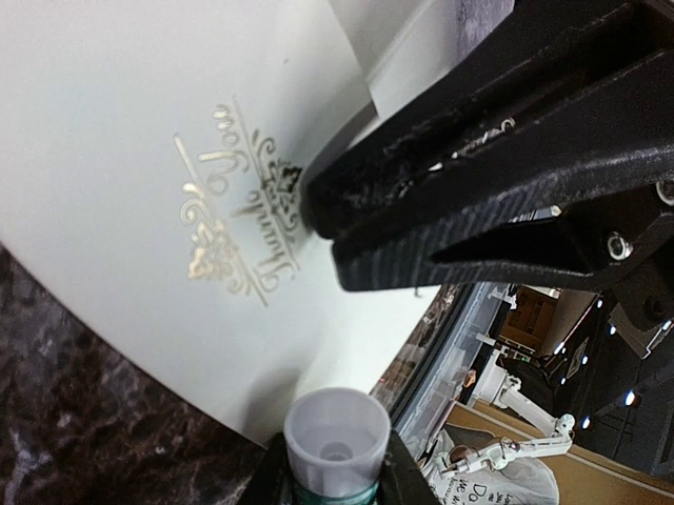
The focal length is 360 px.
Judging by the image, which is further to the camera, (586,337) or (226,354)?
(586,337)

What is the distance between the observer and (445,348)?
27.5 centimetres

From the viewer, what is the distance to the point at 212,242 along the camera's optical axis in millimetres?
50

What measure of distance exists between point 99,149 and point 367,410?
0.074 meters

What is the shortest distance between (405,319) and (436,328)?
80mm

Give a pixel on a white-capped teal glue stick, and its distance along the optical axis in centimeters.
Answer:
(335, 442), 7.5 centimeters

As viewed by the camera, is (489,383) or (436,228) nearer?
(436,228)

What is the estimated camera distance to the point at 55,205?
30 mm

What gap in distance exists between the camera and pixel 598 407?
268.9 centimetres

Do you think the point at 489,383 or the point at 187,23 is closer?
the point at 187,23

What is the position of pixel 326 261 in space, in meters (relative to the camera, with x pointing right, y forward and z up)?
(0.000, 0.077, -0.002)

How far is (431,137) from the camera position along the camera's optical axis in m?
0.055

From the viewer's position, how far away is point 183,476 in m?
0.063

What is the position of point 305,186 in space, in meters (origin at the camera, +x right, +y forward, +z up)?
(-0.004, 0.062, 0.012)

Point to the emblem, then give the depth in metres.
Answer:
(237, 216), 0.052 metres

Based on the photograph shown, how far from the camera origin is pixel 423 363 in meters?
0.222

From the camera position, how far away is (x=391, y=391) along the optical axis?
179 millimetres

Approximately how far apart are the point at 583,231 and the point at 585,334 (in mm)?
4550

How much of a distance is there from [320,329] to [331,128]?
48 mm
